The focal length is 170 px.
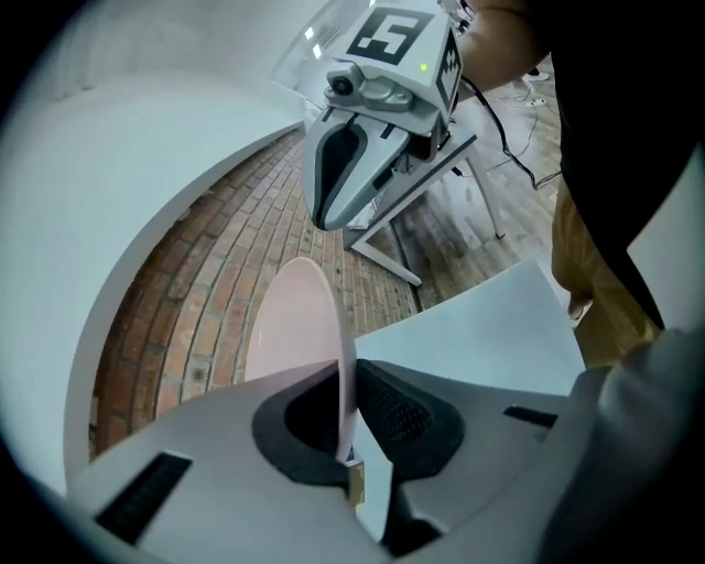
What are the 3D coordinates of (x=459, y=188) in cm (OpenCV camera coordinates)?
(102.9, -86.1, 129.5)

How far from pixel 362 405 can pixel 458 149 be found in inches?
33.66

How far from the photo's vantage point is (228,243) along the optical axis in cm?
50.6

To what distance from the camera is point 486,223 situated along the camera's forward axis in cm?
105.2

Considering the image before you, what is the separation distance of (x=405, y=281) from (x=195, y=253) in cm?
128.5

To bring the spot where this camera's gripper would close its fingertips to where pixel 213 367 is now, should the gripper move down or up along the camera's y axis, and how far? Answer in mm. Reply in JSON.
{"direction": "down", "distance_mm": 167}

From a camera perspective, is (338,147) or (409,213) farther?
(409,213)

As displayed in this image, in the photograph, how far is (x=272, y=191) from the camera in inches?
31.16

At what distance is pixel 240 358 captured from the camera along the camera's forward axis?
378mm

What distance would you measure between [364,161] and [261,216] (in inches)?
28.06

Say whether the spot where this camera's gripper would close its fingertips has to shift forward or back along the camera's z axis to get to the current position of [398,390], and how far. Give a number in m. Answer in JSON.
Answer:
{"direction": "back", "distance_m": 0.042}

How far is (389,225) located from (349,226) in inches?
38.47

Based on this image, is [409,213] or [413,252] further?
[409,213]

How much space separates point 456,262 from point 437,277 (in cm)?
18.8

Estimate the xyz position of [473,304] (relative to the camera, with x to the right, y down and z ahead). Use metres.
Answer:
(0.284, 0.057, 0.335)

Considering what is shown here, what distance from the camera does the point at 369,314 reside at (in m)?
0.809

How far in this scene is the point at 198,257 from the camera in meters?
0.415

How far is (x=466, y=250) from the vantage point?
114.8 centimetres

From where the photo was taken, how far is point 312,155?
0.127m

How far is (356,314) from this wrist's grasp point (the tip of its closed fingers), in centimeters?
65.1

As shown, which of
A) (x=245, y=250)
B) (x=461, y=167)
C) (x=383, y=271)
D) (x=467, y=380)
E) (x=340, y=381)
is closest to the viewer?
(x=340, y=381)

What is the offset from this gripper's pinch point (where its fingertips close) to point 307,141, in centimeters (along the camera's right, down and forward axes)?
(-4.9, -18.5, 1.9)

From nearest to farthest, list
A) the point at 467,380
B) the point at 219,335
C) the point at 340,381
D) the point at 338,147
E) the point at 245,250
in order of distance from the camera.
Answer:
1. the point at 340,381
2. the point at 338,147
3. the point at 467,380
4. the point at 219,335
5. the point at 245,250

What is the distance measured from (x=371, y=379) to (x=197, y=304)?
20.22 inches

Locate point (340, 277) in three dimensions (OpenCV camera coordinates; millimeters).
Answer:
(-48, -14, 811)

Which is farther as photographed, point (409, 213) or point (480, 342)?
point (409, 213)

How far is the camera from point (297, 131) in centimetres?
159.7
